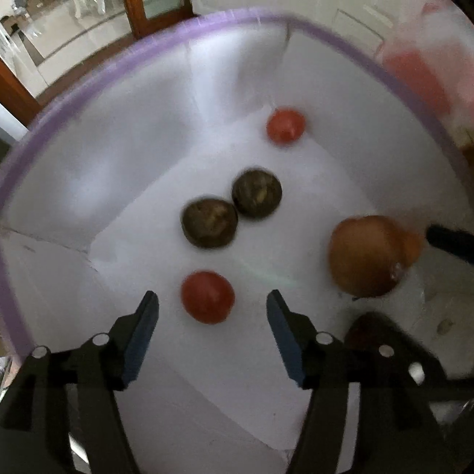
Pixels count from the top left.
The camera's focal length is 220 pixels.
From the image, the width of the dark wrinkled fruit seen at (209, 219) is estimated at 4.3 cm.
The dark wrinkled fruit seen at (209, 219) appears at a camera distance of 16.6 cm.
